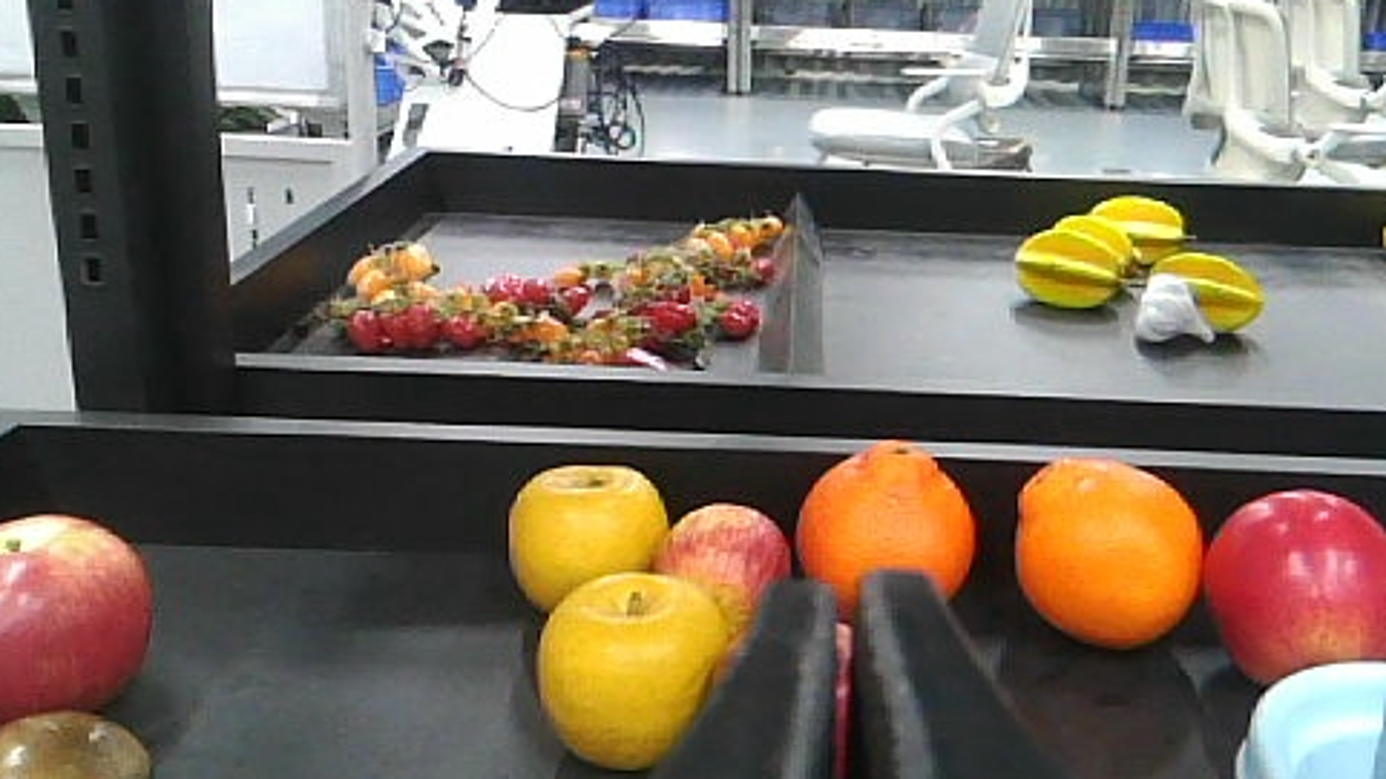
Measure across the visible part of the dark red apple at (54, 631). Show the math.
True size ≈ 8.0 cm
Edges: (54, 515), (54, 708)
Size in the image = 708 - 515 = 193 px
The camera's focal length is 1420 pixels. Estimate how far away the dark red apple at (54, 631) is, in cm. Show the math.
Depth = focal length · true size / size in the image = 1420 · 8.0 / 193 = 58.9 cm
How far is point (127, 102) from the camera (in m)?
0.747
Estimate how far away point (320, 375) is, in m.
0.865
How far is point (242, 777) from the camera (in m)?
0.584
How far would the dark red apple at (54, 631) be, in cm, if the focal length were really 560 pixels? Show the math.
Depth = focal length · true size / size in the image = 560 · 8.0 / 193 = 23.2 cm
